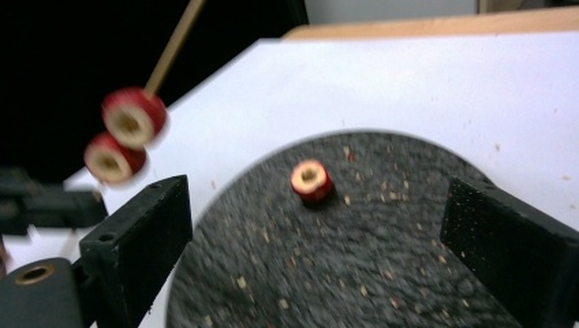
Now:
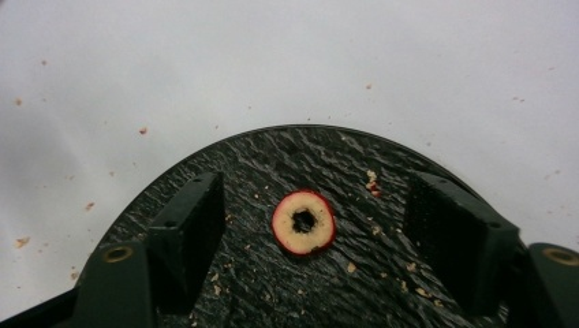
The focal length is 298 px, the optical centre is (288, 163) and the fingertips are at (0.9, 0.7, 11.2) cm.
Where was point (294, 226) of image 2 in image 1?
[302, 179]
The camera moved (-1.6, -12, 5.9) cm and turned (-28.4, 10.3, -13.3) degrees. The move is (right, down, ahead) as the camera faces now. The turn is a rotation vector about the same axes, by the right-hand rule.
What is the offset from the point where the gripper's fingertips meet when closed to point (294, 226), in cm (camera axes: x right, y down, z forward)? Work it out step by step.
In image 1: (302, 179)
Lens distortion: small
Without the rotation = (302, 179) rotated by (28.4, -10.3, 13.3) degrees = (260, 19)
Shift in y = 19 − 226 = -207 px
Pixels from centre = 19 − 163 = -144 px
Depth = (focal length × move down − pixels from centre × move ahead) ÷ shift = (298 × (-12) − (-144) × 5.9) ÷ (-207) = (-3576 − (-849.6)) ÷ (-207) = -2726.4 ÷ (-207) = 13.2 cm
Right of the camera = (x − centre x) × depth ÷ focal length = (294 − 288) × 13.2 ÷ 298 = 0.3 cm
Down from the camera = (y − centre y) × depth ÷ focal length = (226 − 163) × 13.2 ÷ 298 = 2.8 cm
Offset = (right, down, depth) − fingertips = (0.3, 2.8, 13.2) − (0.9, 0.7, 11.2) = (-0.6, 2.1, 2.0) cm
Between the fingers? no
